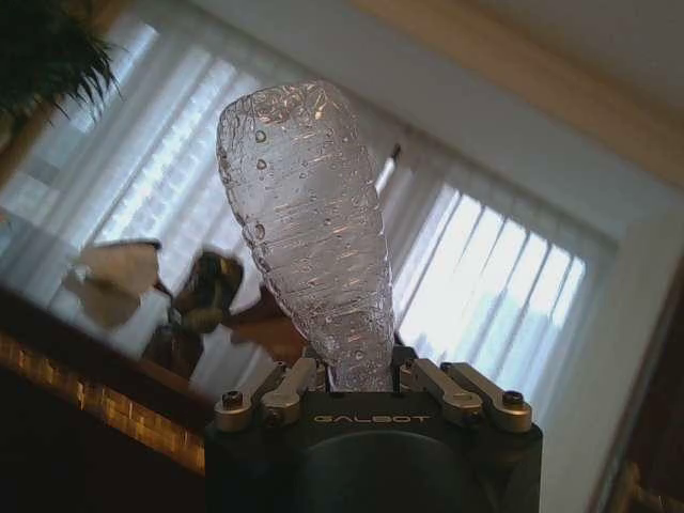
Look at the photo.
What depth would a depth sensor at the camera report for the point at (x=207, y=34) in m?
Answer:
2.36 m
